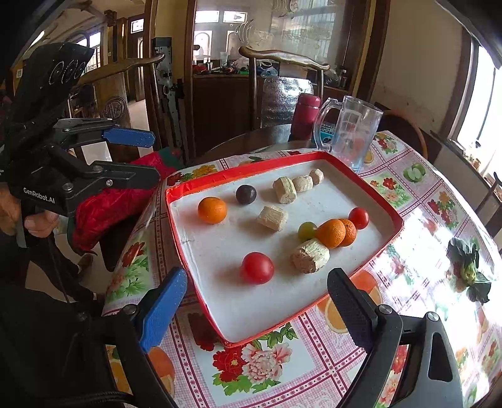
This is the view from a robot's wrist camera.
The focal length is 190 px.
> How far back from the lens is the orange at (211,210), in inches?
about 8.6 inches
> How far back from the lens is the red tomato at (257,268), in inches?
about 6.9 inches
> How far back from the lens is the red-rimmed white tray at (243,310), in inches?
about 6.7 inches
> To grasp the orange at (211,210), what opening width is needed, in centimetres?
about 3.4 centimetres
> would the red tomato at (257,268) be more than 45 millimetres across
no
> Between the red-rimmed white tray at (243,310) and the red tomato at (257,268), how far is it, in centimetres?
about 4.5 centimetres
